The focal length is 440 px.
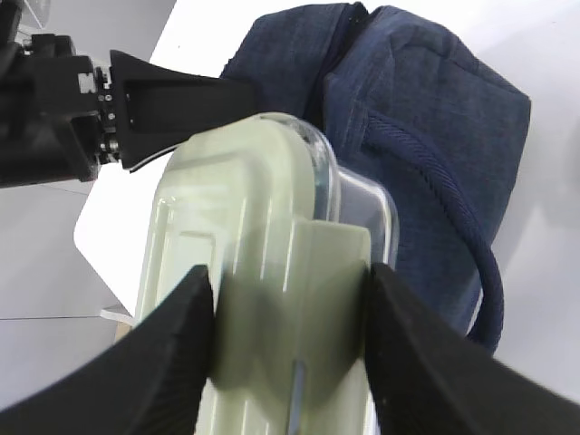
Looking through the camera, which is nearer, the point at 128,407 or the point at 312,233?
the point at 128,407

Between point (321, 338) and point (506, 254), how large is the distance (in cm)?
28.1

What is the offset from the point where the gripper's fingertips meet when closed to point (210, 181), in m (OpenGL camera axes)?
(-0.023, 0.031, -0.010)

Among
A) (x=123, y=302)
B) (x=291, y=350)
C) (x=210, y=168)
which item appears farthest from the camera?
(x=123, y=302)

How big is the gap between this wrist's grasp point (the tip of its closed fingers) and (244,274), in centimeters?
2.0

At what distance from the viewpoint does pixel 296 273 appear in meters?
0.099

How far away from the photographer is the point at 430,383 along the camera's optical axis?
69 millimetres

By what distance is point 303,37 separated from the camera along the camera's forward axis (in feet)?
0.779

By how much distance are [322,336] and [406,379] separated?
0.024 metres

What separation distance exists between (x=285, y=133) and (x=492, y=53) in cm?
32.4

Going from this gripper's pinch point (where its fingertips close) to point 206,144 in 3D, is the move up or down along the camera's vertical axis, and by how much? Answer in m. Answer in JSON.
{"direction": "up", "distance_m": 0.044}

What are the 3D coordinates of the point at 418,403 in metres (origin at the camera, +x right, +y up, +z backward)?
(0.021, -0.034, -0.074)

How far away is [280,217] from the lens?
104mm

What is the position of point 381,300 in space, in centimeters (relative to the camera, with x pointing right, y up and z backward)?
(2.0, -2.2, -9.8)

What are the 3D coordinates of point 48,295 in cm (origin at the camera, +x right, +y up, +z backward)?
(-80.2, -31.3, -147.7)

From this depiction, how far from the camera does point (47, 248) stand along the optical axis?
4.660 ft

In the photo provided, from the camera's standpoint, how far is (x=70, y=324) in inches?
62.71

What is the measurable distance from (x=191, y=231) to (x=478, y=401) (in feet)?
0.325

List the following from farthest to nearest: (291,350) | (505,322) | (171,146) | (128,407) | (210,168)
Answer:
(505,322), (171,146), (210,168), (291,350), (128,407)

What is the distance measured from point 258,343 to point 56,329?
5.640ft

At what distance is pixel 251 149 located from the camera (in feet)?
0.392

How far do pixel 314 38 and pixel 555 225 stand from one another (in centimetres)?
22.1

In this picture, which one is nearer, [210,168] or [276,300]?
[276,300]

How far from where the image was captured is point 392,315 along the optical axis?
9.0cm

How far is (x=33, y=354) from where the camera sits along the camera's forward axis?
60.11 inches

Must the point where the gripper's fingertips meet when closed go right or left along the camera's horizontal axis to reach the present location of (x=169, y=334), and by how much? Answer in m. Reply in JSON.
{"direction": "left", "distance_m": 0.021}

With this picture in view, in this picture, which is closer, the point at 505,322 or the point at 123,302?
the point at 505,322
